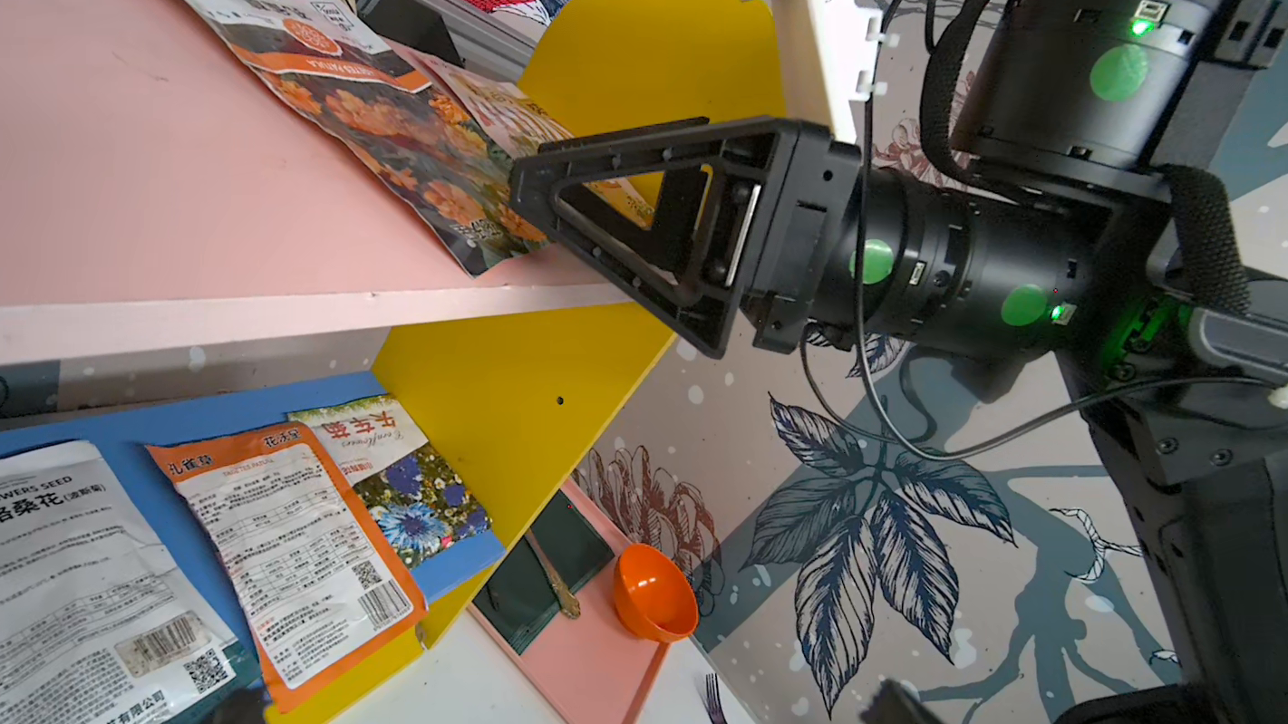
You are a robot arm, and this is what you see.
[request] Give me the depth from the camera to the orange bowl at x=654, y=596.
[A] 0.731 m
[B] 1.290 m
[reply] A
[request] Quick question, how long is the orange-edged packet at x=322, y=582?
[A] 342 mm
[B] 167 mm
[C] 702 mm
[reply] B
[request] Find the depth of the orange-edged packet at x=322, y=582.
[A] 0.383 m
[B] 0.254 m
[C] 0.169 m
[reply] A
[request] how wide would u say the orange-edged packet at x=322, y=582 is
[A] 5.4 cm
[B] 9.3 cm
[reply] B
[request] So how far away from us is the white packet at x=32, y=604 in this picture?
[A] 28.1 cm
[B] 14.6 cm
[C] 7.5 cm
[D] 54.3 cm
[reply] A
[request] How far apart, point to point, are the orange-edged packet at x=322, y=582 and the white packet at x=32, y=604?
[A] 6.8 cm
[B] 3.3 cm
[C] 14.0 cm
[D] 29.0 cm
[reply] C
